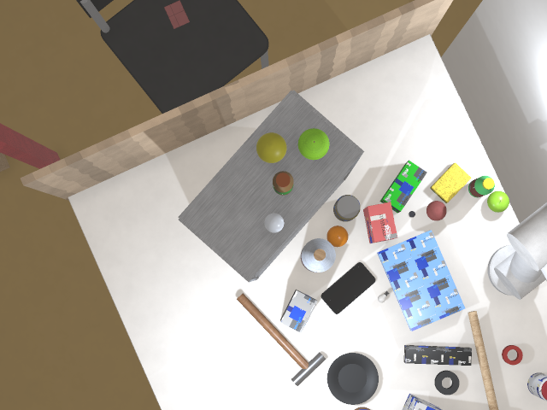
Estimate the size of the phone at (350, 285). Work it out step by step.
Physical size ≈ 14.9 cm
Edges: (327, 305), (368, 271)
Size in pixels = √((368 − 327)² + (305 − 271)²) = 53 px
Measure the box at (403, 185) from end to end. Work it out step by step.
Physical size ≈ 13.1 cm
Edges: (391, 204), (417, 165)
Size in pixels = √((417 − 391)² + (204 − 165)²) = 47 px
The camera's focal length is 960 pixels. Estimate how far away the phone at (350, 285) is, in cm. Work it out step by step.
Distance from the camera = focal length × physical size ÷ size in pixels = 960 × 14.9 ÷ 53 = 269.9 cm
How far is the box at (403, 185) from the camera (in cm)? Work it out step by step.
Distance from the camera = focal length × physical size ÷ size in pixels = 960 × 13.1 ÷ 47 = 267.6 cm
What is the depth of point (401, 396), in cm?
269.4
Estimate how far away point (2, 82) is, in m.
3.71
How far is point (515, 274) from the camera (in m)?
2.49
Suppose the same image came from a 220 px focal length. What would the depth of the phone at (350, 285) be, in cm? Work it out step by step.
Distance from the camera = focal length × physical size ÷ size in pixels = 220 × 14.9 ÷ 53 = 61.8 cm
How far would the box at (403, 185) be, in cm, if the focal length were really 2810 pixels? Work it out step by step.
Distance from the camera = focal length × physical size ÷ size in pixels = 2810 × 13.1 ÷ 47 = 783.2 cm
